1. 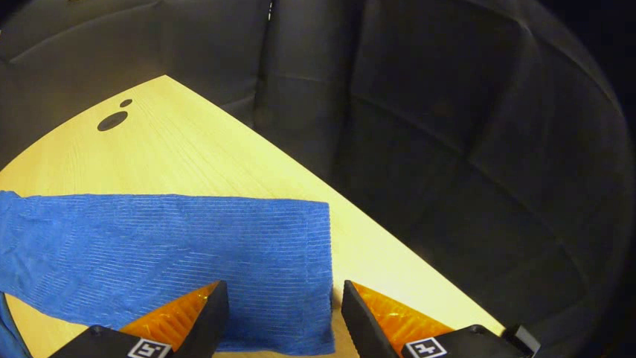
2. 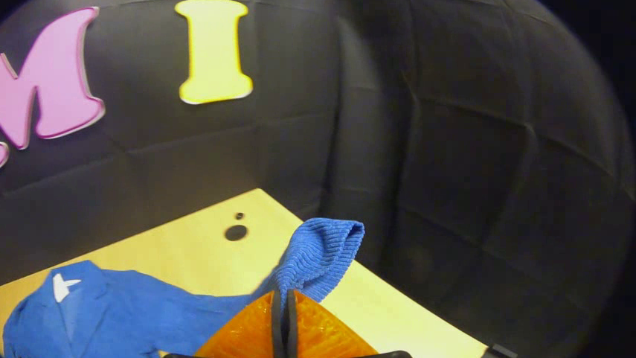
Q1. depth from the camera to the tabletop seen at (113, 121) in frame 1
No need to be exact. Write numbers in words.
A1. ten inches

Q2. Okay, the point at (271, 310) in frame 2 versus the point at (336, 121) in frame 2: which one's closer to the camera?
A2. the point at (271, 310) in frame 2

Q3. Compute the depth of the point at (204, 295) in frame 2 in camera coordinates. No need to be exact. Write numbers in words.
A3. thirteen inches

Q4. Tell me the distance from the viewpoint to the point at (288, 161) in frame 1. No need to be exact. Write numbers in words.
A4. nine inches

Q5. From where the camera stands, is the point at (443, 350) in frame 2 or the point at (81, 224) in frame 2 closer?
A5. the point at (443, 350) in frame 2

